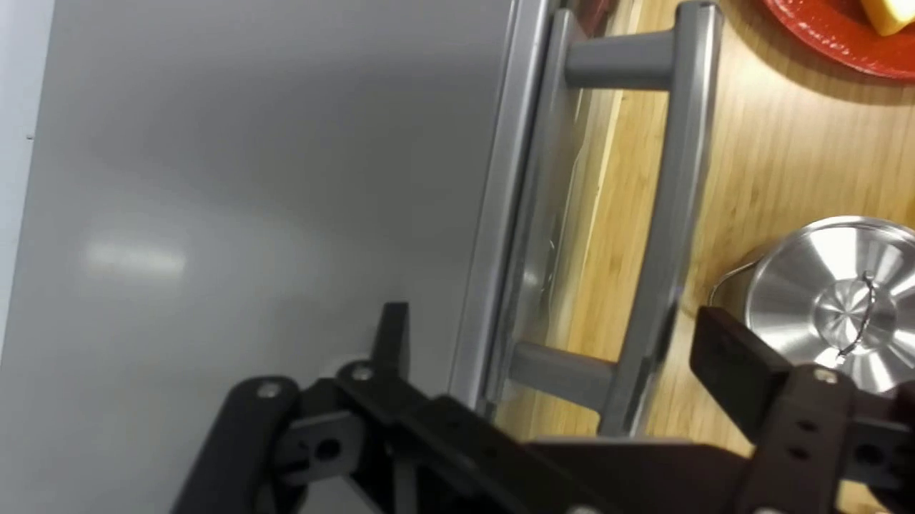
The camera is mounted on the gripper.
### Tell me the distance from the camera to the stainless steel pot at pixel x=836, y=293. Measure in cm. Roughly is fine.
The depth is 32 centimeters.

